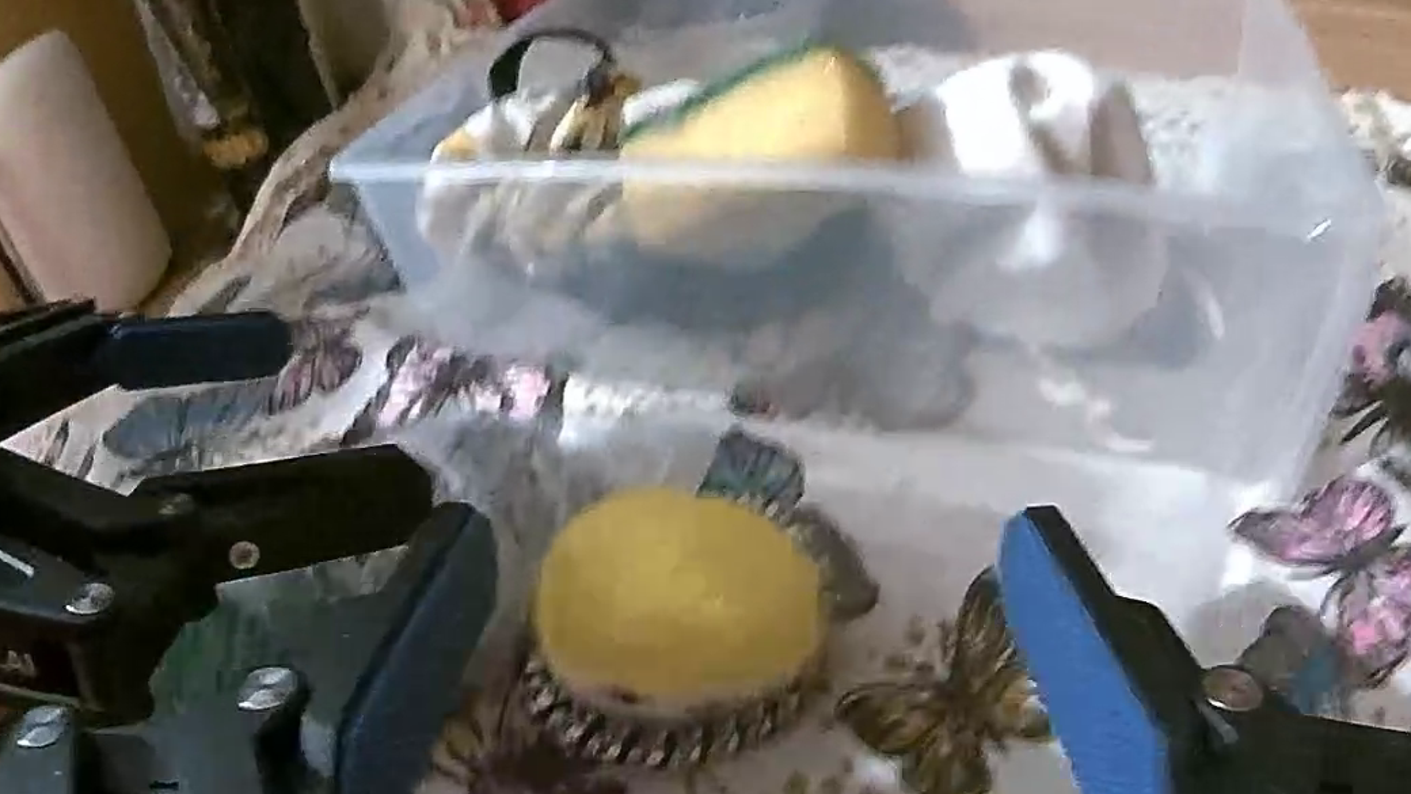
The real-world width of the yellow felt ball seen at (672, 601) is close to 4.6cm.
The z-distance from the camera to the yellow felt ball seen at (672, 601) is 12.0cm.
